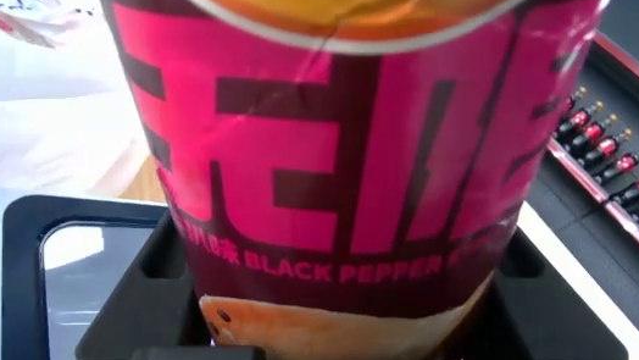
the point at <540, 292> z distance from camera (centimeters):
7.9
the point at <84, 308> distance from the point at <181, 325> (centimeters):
6.6
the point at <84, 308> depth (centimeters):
11.5
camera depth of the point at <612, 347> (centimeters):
7.0
